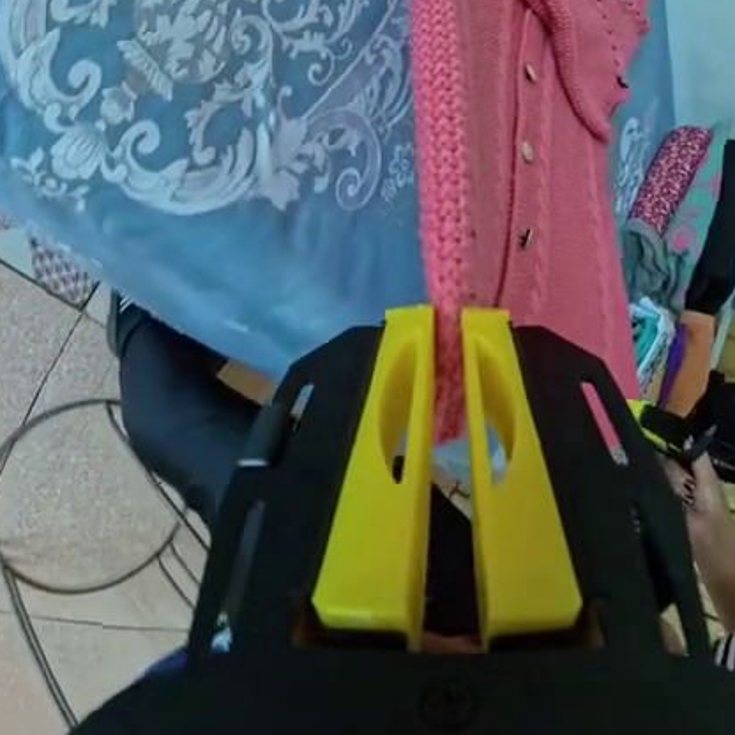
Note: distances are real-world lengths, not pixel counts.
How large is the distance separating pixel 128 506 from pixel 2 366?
0.473 meters

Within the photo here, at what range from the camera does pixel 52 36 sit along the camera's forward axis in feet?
0.785

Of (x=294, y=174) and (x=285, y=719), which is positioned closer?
(x=285, y=719)

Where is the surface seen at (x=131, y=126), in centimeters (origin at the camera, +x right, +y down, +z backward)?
(-17.1, -16.3, -30.5)

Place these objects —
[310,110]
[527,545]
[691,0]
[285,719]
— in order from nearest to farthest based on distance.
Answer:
[285,719] < [527,545] < [310,110] < [691,0]

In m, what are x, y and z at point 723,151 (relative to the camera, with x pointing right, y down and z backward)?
(1.006, -0.616, -1.086)

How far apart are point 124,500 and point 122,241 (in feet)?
3.194

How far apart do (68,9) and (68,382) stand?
2.891 ft

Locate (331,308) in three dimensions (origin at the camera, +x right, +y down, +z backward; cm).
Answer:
(-3.7, -6.0, -50.1)

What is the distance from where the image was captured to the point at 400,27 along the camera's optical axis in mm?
438

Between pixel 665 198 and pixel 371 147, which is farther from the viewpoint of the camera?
pixel 665 198

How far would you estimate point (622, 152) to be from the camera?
997 mm

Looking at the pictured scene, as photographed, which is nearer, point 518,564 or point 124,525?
point 518,564

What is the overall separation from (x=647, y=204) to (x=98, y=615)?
1.877 meters

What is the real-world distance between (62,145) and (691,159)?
145.8 cm

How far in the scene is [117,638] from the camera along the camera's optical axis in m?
1.259

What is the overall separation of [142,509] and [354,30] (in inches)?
46.42

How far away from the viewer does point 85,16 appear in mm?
247

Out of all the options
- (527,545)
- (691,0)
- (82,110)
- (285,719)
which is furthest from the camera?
(691,0)

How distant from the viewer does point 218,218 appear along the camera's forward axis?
38.1 cm

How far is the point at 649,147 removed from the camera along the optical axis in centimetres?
113.0

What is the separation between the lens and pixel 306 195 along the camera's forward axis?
43.9 cm

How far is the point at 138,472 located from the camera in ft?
3.718
